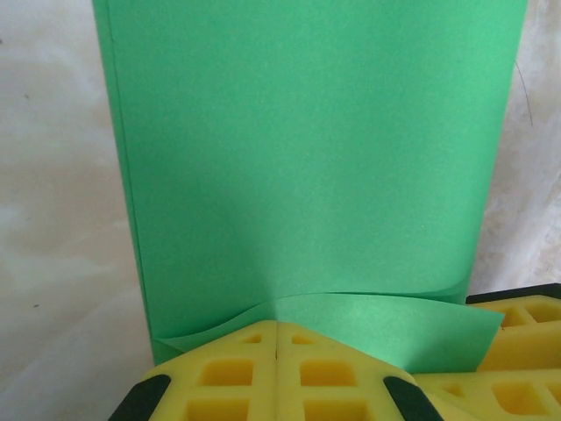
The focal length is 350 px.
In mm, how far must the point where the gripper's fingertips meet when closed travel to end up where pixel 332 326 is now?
19

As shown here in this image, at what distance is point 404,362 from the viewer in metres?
0.104

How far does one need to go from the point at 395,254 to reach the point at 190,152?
7.8 centimetres

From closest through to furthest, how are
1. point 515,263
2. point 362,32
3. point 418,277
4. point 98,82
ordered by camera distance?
point 98,82 < point 362,32 < point 418,277 < point 515,263

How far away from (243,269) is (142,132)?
0.123ft

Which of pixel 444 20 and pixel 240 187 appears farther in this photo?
pixel 444 20

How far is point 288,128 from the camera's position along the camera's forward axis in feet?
0.252

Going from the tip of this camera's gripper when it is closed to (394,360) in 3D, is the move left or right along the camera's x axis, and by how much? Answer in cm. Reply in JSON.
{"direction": "right", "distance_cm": 3.6}

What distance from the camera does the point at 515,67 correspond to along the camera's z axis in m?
0.128

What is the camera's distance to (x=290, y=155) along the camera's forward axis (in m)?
0.079

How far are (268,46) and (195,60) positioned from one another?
1.6 cm

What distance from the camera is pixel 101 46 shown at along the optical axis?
0.055m

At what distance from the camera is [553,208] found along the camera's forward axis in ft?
0.647

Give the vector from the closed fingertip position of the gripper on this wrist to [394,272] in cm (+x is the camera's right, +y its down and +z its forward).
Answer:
(3.9, -1.5, 2.1)

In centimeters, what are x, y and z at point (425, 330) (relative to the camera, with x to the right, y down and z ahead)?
(4.6, 3.5, 10.3)

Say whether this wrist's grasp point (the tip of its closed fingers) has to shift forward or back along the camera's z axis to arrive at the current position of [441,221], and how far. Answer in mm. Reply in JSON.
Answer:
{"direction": "forward", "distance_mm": 33}

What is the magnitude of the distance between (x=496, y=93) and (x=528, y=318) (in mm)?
78

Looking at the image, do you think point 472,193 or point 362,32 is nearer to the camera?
point 362,32

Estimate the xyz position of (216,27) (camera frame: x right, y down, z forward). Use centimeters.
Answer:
(-1.1, -3.4, 6.2)

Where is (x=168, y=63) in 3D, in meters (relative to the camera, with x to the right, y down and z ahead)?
(-0.019, -0.026, 0.060)

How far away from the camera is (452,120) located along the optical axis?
0.371 ft

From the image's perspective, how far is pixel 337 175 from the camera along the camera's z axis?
0.292 feet

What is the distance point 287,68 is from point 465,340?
3.53 inches

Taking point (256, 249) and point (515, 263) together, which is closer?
point (256, 249)

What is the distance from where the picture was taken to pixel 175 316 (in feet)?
0.248

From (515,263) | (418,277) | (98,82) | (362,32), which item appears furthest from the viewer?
(515,263)

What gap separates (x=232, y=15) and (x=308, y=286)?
0.066 meters
